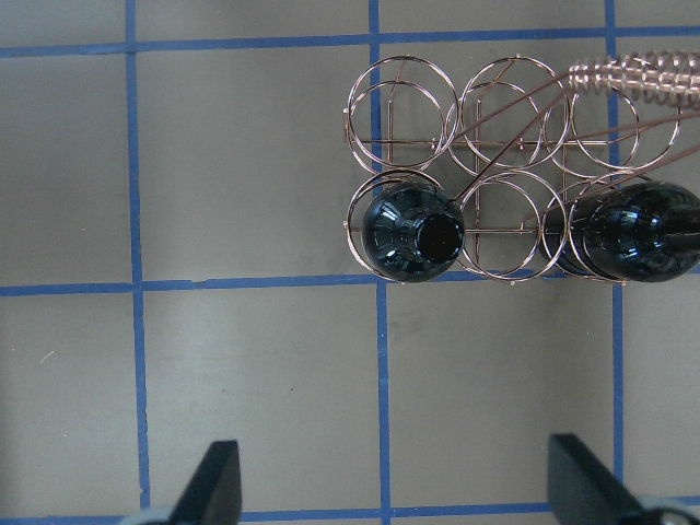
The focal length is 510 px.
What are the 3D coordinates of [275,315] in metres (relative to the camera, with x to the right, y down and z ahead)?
(-0.082, 0.056, 0.507)

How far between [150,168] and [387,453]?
372mm

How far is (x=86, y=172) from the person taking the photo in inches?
19.79

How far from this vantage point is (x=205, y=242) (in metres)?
0.51

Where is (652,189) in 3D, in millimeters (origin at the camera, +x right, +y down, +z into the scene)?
(202, -48, 344)

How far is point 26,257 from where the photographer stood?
0.51m

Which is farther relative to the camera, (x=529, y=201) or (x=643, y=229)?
(x=529, y=201)

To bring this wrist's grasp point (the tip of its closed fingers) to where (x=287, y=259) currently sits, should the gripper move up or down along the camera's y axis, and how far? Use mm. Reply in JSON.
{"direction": "up", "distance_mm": 60}

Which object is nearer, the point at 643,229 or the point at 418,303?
the point at 643,229

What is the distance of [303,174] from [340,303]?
13.4cm

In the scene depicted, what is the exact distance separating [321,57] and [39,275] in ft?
1.17

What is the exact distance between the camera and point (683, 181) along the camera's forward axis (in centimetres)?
50.5

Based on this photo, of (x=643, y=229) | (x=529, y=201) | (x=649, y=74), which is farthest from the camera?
(x=529, y=201)

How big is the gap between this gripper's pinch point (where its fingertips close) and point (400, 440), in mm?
373

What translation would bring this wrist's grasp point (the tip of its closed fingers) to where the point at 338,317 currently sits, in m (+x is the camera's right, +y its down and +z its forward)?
(-0.029, -0.001, 0.348)

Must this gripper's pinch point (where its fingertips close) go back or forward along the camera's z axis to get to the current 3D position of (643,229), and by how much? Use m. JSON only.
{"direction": "forward", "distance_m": 0.174}

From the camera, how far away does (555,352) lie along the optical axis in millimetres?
509

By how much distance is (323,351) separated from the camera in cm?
50.8

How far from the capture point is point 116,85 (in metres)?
0.50

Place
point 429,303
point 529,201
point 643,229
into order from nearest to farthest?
point 643,229
point 529,201
point 429,303

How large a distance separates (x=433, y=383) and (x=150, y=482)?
30.4 centimetres

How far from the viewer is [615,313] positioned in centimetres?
50.8

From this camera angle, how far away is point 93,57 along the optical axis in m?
0.50

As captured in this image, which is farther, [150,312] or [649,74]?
[150,312]

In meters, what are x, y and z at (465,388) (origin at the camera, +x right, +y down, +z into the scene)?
(0.110, 0.130, 0.509)

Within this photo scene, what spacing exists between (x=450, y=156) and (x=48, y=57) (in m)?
0.41

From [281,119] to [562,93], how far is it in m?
0.28
